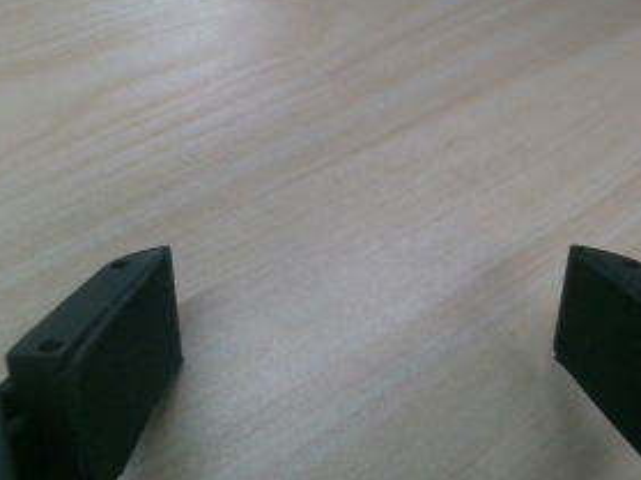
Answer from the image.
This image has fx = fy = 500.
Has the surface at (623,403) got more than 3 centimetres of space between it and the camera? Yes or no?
yes

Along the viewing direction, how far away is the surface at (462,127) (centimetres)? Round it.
14 centimetres

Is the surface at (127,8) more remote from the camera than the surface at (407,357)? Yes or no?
yes

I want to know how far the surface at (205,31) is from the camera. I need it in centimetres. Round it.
15 centimetres

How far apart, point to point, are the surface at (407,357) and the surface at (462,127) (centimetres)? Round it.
7 centimetres

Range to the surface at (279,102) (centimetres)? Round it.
14 centimetres

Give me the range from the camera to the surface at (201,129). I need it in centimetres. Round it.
14 centimetres

